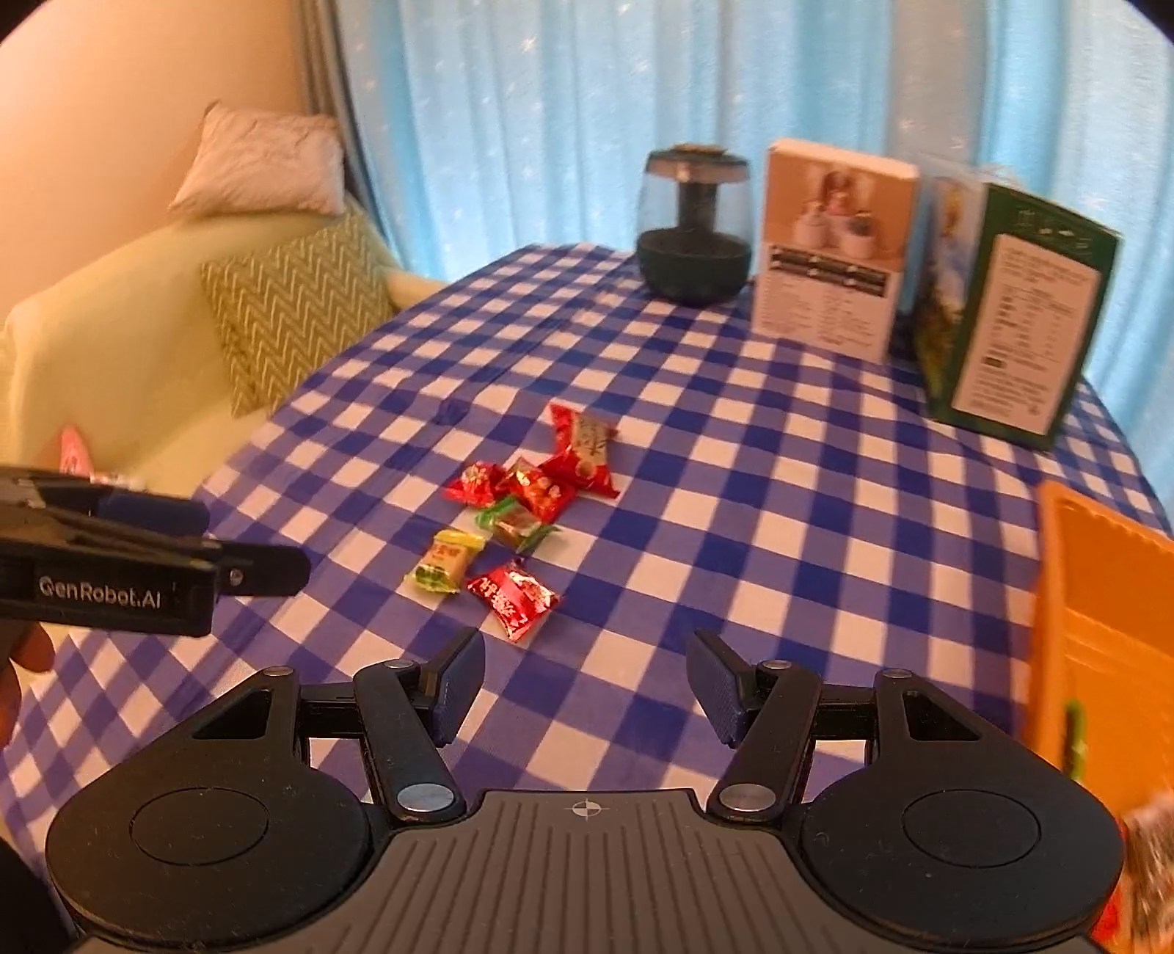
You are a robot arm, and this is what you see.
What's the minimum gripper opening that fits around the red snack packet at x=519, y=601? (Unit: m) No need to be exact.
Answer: Close to 0.03m.
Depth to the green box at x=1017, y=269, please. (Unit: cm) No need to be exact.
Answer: Close to 27cm.
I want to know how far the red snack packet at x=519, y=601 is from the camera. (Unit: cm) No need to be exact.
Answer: Around 27cm.
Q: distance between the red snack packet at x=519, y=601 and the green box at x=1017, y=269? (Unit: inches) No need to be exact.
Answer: Straight line: 16in.
